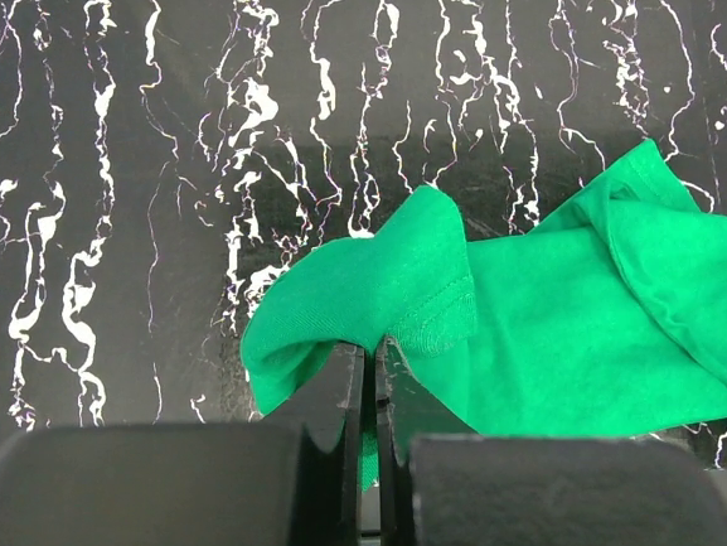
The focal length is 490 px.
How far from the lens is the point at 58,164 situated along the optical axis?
0.389 meters

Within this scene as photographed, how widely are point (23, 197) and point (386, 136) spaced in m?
0.284

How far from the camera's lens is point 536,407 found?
0.310 meters

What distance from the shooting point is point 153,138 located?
390mm

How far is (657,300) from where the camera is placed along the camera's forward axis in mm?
320

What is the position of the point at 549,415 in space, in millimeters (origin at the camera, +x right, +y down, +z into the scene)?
(120, 92, 310)

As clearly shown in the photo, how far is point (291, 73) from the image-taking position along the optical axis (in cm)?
39.7

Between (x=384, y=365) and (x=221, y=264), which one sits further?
(x=221, y=264)

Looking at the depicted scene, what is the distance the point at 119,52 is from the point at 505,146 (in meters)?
0.320

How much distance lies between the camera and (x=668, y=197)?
35.2cm

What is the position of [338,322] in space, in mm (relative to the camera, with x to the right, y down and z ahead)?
(-7, 15, 147)

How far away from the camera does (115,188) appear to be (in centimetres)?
38.3

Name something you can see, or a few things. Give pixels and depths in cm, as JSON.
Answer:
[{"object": "green t-shirt", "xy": [541, 346], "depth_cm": 31.8}]

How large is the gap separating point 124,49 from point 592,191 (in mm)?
384

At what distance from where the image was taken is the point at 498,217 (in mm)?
368

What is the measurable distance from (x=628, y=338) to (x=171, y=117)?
0.375 meters

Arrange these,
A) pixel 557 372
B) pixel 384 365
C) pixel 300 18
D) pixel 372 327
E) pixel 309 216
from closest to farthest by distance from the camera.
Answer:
pixel 384 365
pixel 372 327
pixel 557 372
pixel 309 216
pixel 300 18

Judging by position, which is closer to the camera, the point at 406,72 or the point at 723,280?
the point at 723,280
